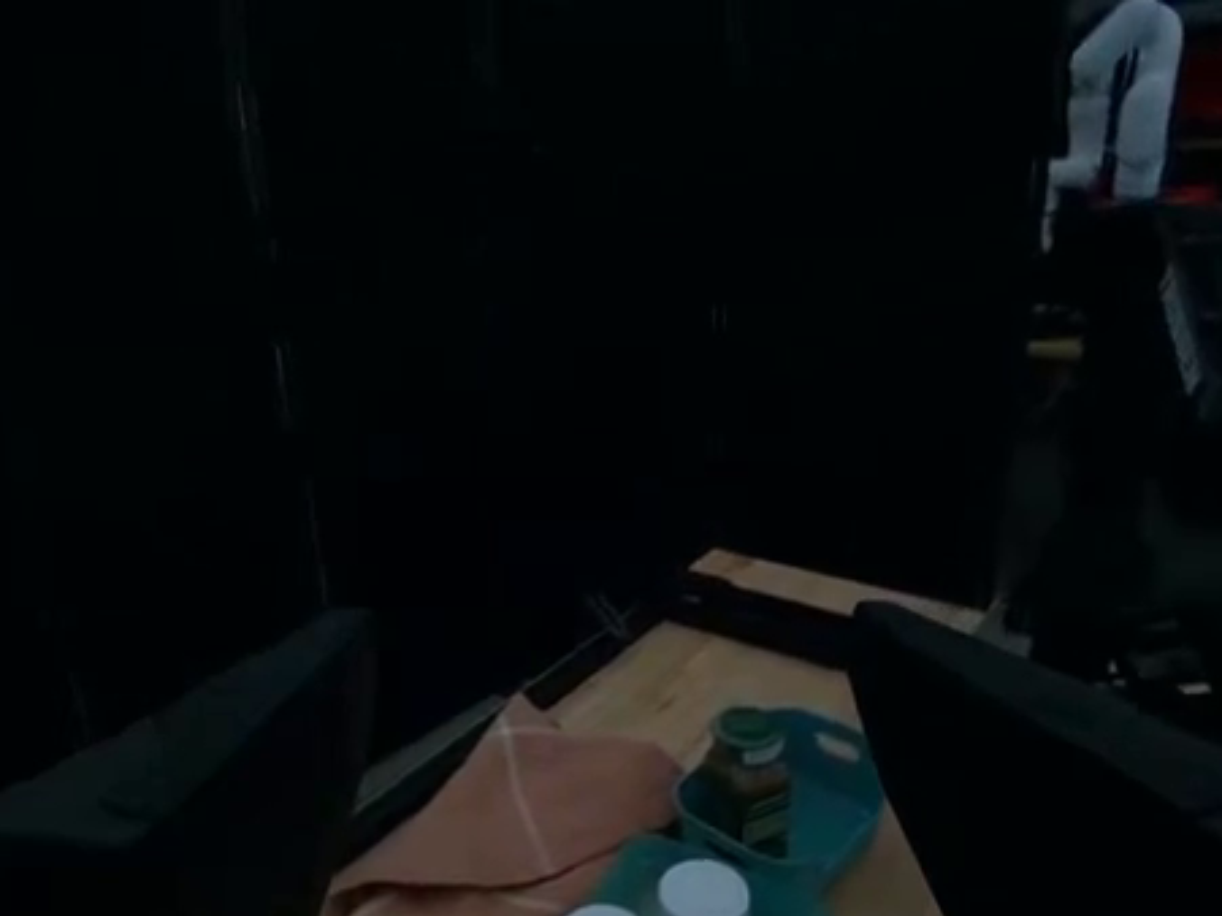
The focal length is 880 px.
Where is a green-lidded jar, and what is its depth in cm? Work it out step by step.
Location: (743, 760)
Endpoints: (716, 783), (789, 783)
Apparent size = 789 - 716 = 73 px
Real size: about 4.7 cm
Depth = focal length * real size / apparent size = 880 * 4.7 / 73 = 56.7 cm
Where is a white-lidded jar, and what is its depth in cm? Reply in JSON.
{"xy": [703, 890], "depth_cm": 44.1}
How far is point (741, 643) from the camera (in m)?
0.876
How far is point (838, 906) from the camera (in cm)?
56.2
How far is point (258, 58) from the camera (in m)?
1.435
